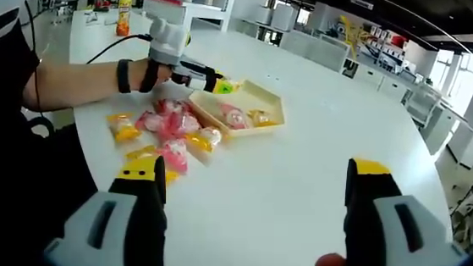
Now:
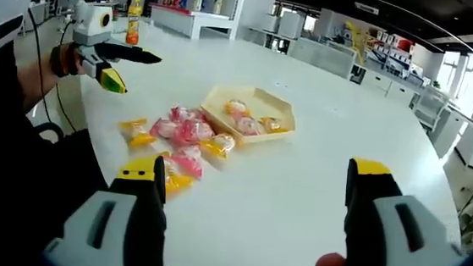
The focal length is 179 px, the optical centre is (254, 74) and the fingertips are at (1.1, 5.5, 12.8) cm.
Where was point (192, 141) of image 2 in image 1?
[178, 135]
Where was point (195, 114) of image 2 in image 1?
[181, 107]
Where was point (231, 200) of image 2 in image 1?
[217, 195]
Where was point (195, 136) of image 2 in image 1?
[181, 130]
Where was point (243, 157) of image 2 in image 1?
[230, 150]
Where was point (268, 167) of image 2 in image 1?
[256, 161]
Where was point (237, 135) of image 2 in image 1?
[224, 129]
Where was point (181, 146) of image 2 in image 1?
[167, 139]
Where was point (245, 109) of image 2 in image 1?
[234, 102]
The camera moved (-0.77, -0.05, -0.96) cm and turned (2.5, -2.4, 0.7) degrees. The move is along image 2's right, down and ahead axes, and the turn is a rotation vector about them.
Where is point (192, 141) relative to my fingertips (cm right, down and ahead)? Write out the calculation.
In image 1: (178, 135)
Lens distortion: too large to triangulate
Estimated depth ≈ 25.6 cm
Right of the camera ≈ -9.8 cm
Down from the camera ≈ 10.7 cm
From the fingertips = (right, down, depth) − fingertips = (-9.8, 10.7, 25.6) − (1.1, 5.5, 12.8) = (-10.9, 5.2, 12.8) cm
If I closed now, would that point be between the fingertips? no
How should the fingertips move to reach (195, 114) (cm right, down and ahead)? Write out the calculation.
In image 1: (181, 107)
Lens distortion: small
With the camera's turn undone = (181, 107) rotated by (-2.5, 2.4, -0.7) degrees = (189, 115)
Shift in x = 189 − 195 = -6 px, too small to triangulate
Estimated depth ≈ 32.6 cm
Right of the camera ≈ -11.5 cm
Down from the camera ≈ 7.8 cm
From the fingertips = (right, down, depth) − fingertips = (-11.5, 7.8, 32.6) − (1.1, 5.5, 12.8) = (-12.6, 2.3, 19.8) cm
If I closed now, would that point be between the fingertips? no
